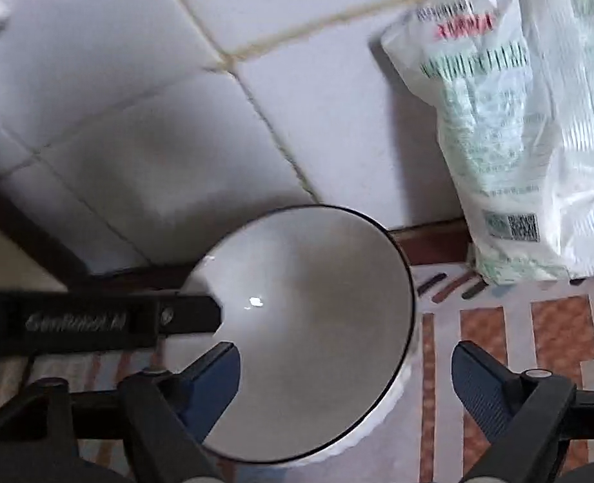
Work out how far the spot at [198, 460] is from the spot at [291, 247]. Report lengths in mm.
166 millimetres

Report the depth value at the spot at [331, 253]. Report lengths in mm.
Roughly 217 millimetres from the viewpoint.

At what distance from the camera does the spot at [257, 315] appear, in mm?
233 millimetres from the camera.

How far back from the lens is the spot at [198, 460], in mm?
66 millimetres.

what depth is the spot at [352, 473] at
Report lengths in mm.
It's roughly 202 millimetres from the lens.

